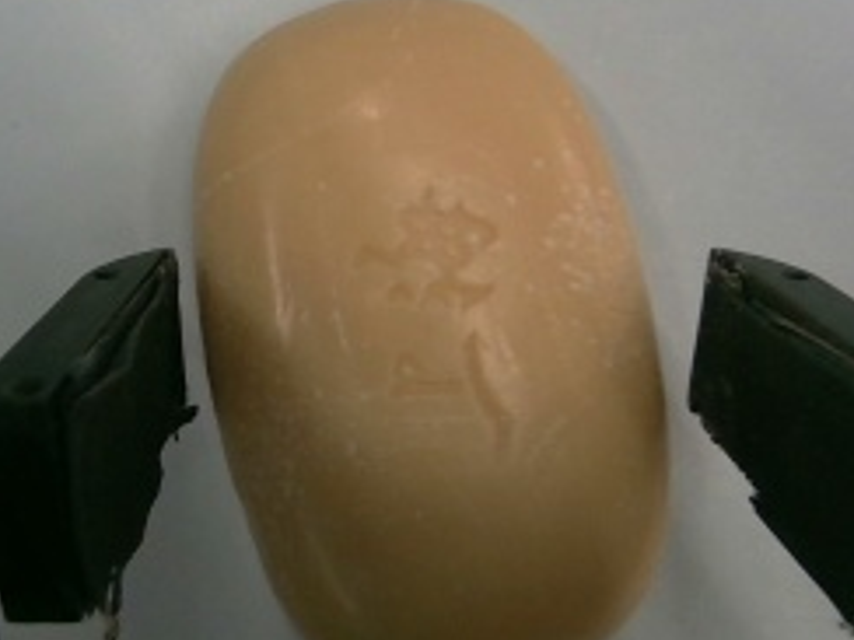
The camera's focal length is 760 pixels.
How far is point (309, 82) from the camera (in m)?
0.082
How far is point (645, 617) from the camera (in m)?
0.114
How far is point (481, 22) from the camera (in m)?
0.089
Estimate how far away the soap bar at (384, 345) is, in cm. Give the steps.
Real size ~ 5.0 cm
Opposite edges: (213, 374), (644, 302)
Size in the image = sqrt((644 - 213)**2 + (374 - 302)**2) = 437 px
Depth = focal length * real size / size in the image = 760 * 5.0 / 437 = 8.7 cm
